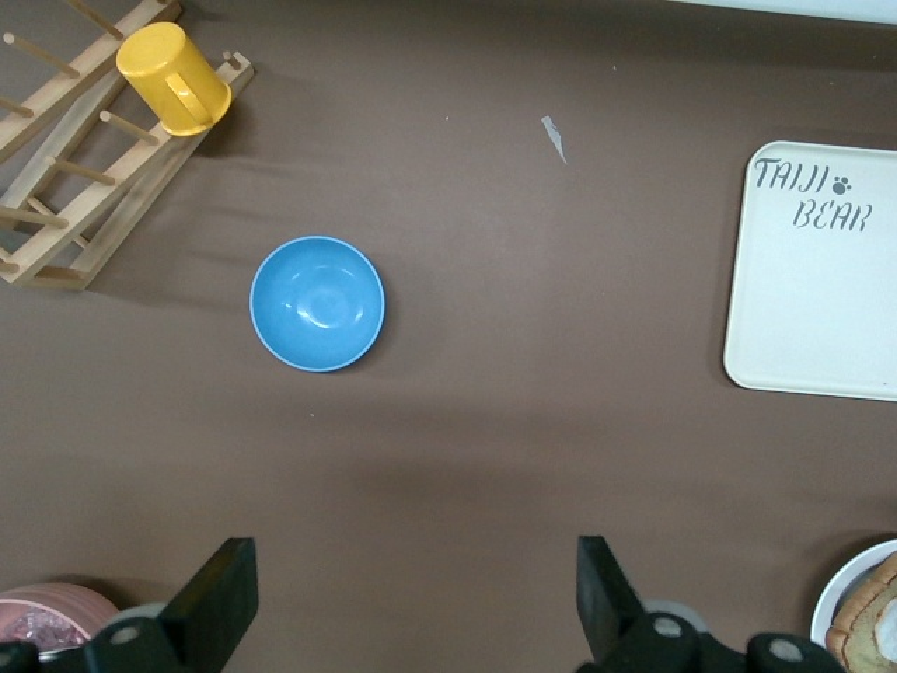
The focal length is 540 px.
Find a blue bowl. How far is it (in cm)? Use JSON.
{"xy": [316, 297], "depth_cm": 57.2}
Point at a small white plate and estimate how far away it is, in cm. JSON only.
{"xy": [858, 568], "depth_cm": 58.2}
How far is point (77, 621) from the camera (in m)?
0.531
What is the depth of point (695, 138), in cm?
57.6
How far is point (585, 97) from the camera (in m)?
0.574
